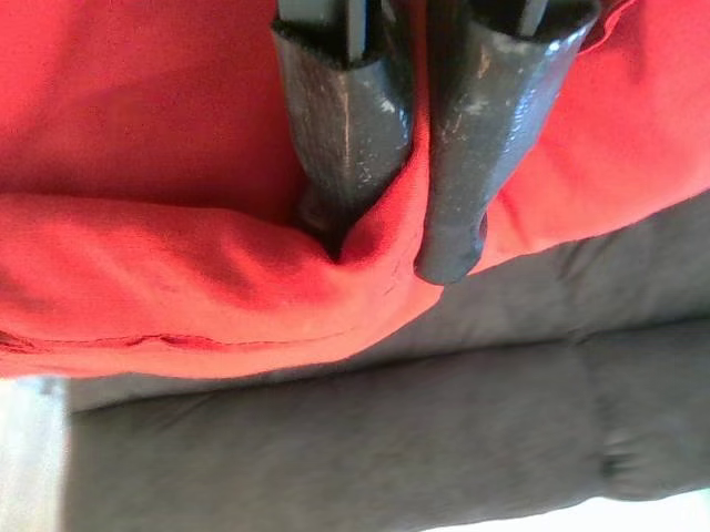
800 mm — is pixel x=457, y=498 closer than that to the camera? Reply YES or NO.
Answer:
YES
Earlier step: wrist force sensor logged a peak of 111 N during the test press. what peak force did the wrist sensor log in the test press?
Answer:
The wrist sensor logged a peak of 111 N.
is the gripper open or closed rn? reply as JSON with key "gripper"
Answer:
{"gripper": "closed"}
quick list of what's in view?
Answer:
red fabric, dark grey cushioned surface, two black gripper fingers
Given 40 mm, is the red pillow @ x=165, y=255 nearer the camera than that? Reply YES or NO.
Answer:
NO
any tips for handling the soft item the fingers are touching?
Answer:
Pinch a fold of the fabric firmly and lift slowly so it doesn't slip or snag.
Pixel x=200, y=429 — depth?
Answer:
The camera is 511 mm from pixel x=200, y=429.
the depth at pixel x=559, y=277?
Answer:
It's roughly 605 mm from the lens.
